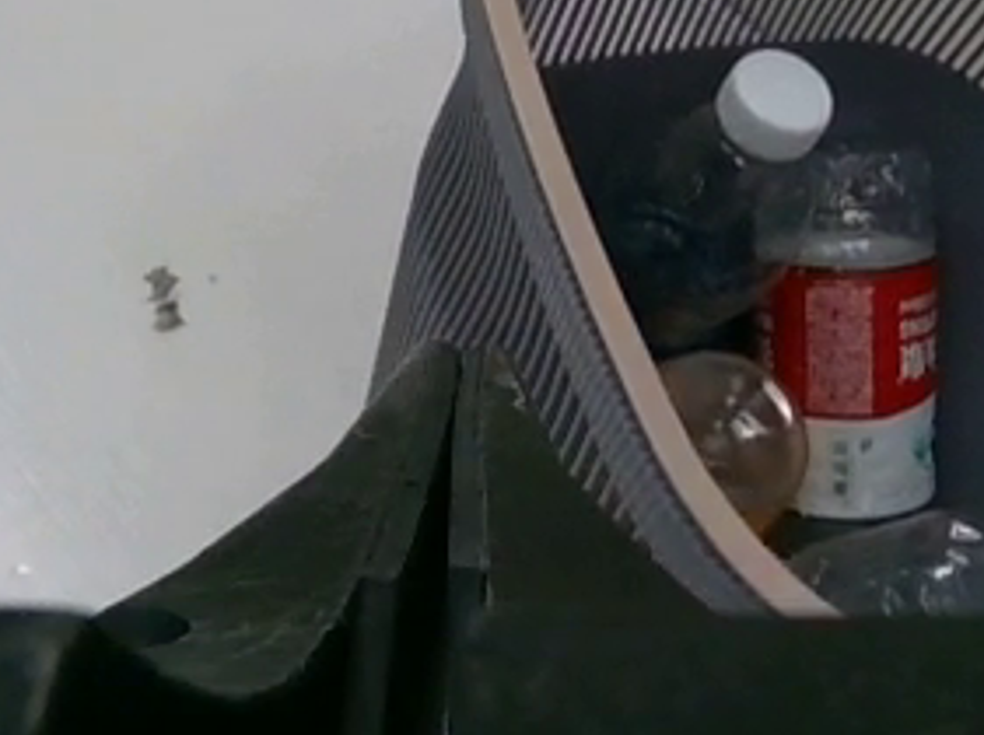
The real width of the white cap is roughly 3 cm.
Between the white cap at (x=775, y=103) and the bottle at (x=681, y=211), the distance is 6 cm.
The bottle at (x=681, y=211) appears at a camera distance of 44 cm.
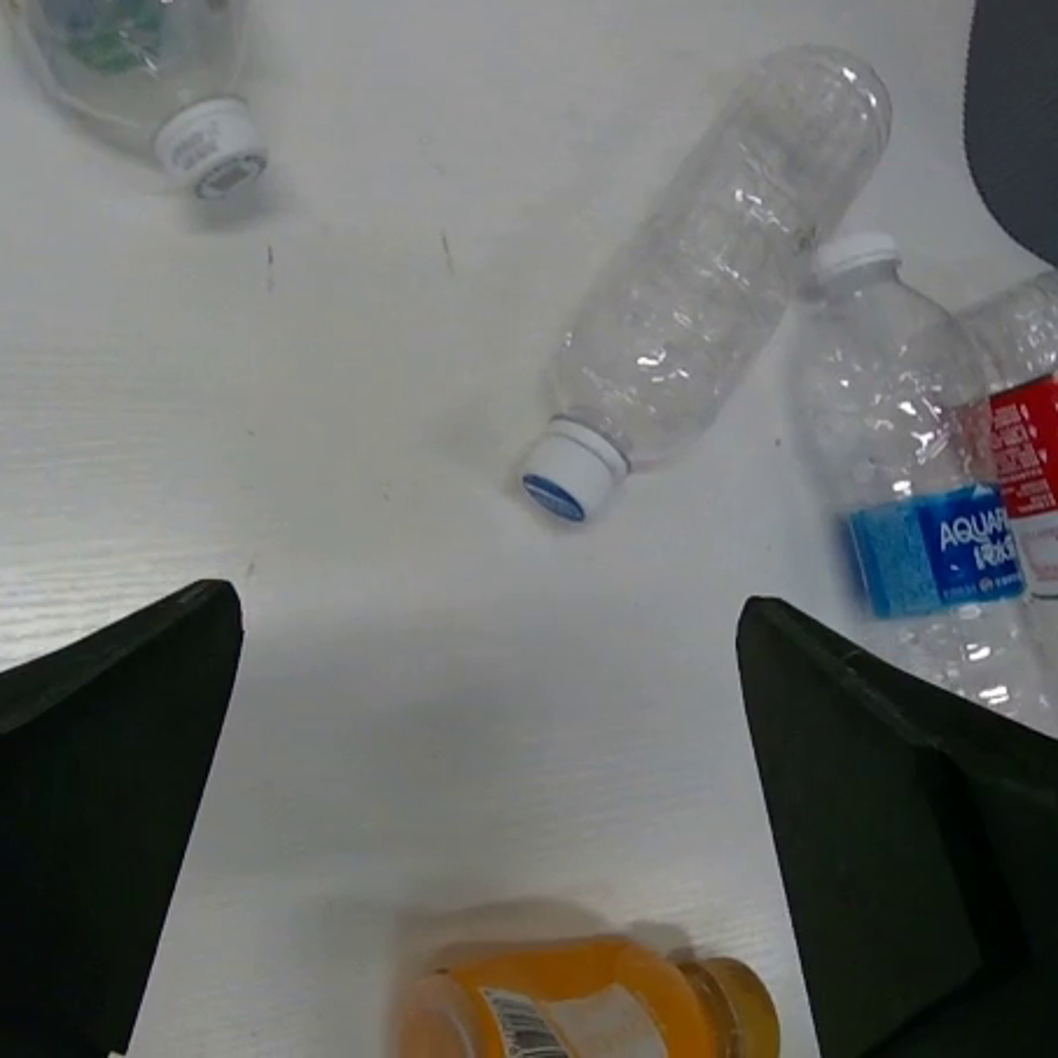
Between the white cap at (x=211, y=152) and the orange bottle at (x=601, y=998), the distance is 27 cm.
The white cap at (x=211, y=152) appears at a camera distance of 27 cm.
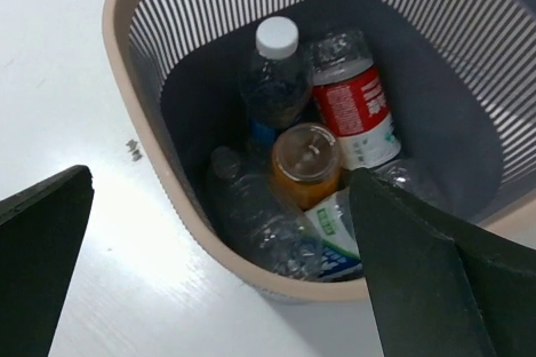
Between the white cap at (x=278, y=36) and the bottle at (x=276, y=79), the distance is 5 cm.
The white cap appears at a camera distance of 34 cm.
